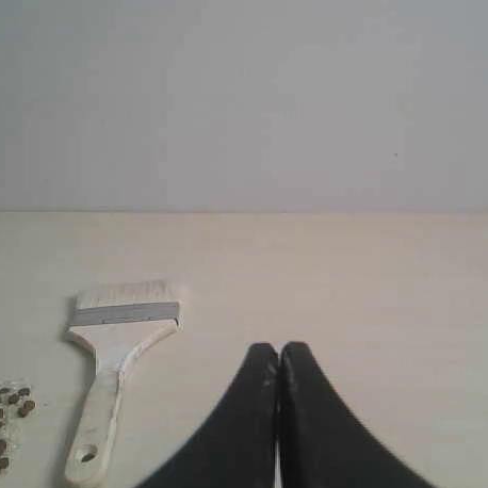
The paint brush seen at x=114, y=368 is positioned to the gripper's left.
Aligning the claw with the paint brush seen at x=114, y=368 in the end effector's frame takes 5.0 inches to the left and 7.0 inches down.
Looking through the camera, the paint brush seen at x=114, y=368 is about 16.9 inches away.
